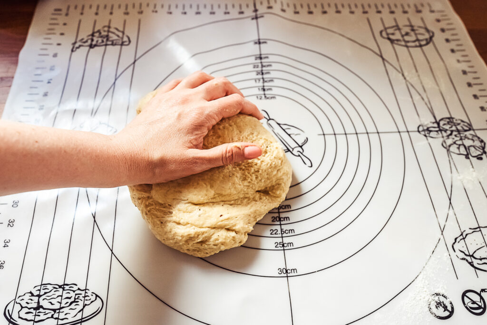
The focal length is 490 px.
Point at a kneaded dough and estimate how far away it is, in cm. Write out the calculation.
Pixel: (218, 194)
Endpoints: (156, 236), (282, 148)
Size in pixels = sqrt((282 - 156)^2 + (236 - 148)^2) = 154 px
Physical size ≈ 14.3 cm
Distance = focal length * physical size / size in pixels = 490 * 14.3 / 154 = 45.5 cm
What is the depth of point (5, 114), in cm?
54.4
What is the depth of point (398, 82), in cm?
58.7
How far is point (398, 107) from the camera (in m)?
0.567
